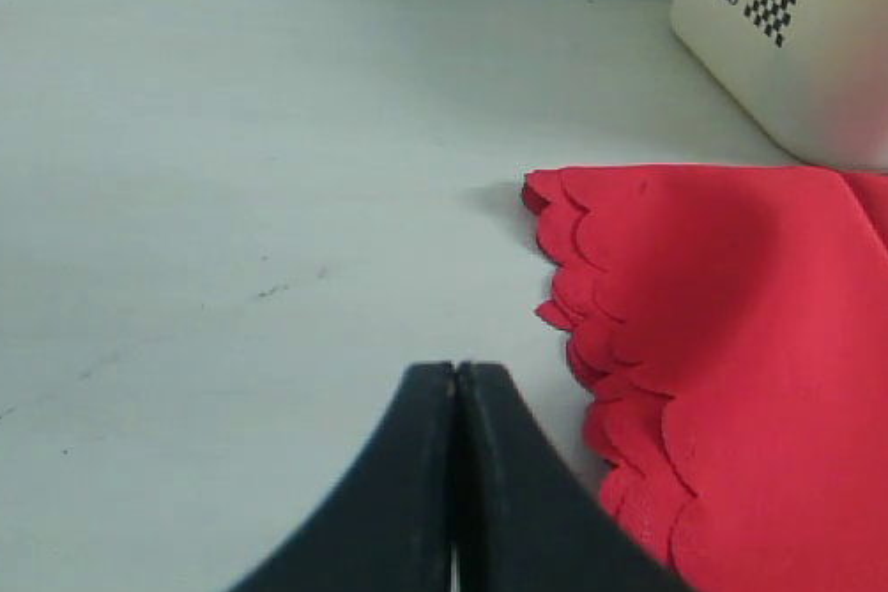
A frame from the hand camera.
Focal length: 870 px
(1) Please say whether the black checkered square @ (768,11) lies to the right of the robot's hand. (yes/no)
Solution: yes
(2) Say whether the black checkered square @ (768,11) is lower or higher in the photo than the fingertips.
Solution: higher
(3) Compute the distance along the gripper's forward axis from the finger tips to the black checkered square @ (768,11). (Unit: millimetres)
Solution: 400
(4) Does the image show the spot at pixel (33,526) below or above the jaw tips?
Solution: below
